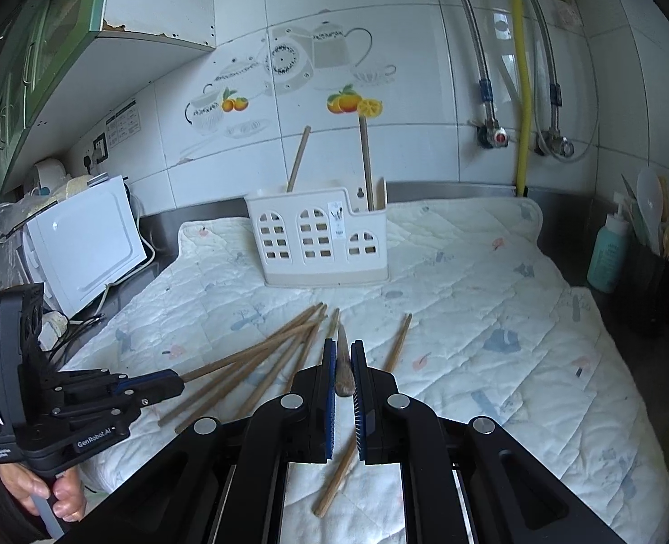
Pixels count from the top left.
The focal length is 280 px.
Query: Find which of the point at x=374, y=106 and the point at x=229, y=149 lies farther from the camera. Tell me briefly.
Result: The more distant is the point at x=229, y=149.
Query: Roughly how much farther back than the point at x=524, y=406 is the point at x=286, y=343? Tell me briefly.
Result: 128 millimeters.
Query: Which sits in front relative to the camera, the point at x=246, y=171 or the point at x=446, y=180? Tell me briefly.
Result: The point at x=446, y=180 is closer.
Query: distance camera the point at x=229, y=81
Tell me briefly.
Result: 450 millimeters, roughly.
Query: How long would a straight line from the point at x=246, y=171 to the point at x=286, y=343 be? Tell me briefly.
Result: It comes to 403 millimeters.
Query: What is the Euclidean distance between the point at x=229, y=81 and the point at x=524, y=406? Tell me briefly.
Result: It's about 698 millimeters.
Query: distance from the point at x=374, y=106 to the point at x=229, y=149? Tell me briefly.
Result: Straight line: 316 millimeters.
